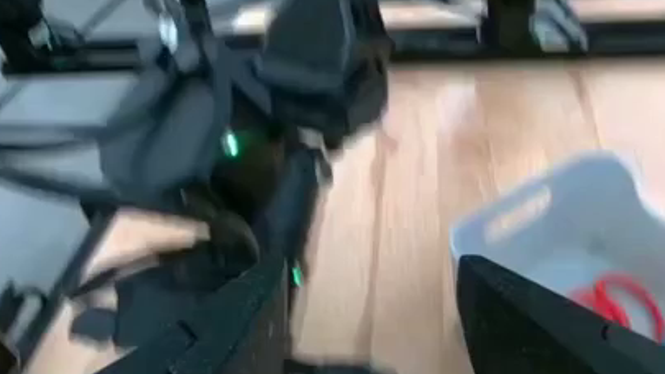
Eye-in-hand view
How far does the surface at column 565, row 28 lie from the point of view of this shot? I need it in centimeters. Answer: It's roughly 57.1 centimeters from the lens.
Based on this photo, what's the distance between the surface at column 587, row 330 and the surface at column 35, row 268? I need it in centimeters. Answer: Straight line: 184.8 centimeters.
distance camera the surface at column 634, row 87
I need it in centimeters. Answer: The depth is 53.4 centimeters.
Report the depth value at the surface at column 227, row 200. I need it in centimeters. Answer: Its depth is about 26.0 centimeters.
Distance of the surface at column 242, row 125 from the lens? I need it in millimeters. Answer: About 257 millimeters.
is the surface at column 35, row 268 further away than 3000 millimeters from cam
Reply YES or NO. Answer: NO
